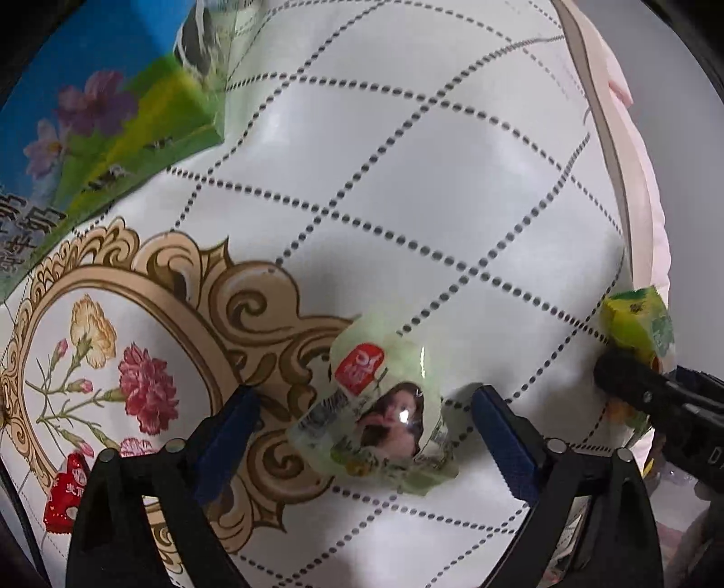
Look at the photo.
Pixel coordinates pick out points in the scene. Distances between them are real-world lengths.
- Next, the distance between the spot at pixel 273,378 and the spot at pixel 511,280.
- About 94 mm.
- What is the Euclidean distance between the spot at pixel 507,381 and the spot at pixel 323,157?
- About 109 mm.
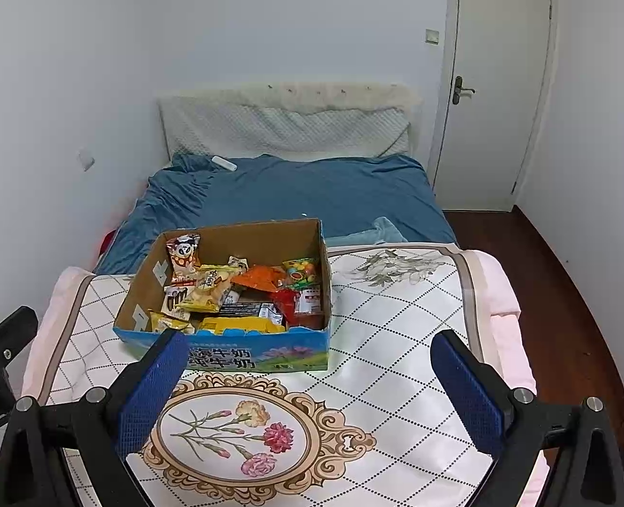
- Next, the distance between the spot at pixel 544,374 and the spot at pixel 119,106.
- About 2475 mm.
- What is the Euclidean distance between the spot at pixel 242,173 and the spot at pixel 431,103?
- About 1201 mm.
